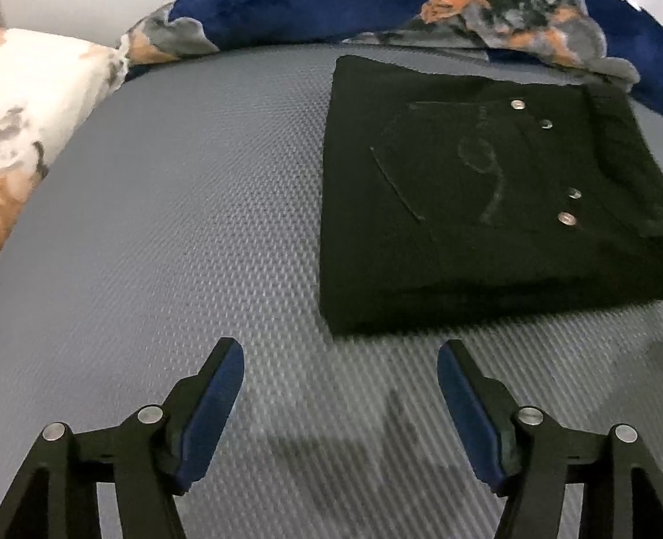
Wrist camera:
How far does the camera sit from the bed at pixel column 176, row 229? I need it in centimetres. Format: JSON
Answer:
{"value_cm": 24.4}
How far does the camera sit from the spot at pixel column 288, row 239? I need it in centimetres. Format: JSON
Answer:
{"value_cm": 23.1}
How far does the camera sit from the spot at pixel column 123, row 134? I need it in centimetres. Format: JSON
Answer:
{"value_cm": 31.9}
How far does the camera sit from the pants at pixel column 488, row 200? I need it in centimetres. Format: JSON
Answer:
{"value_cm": 20.3}
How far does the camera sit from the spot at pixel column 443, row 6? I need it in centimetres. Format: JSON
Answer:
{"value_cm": 28.9}
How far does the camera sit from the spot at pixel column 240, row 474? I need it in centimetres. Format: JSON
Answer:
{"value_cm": 16.2}
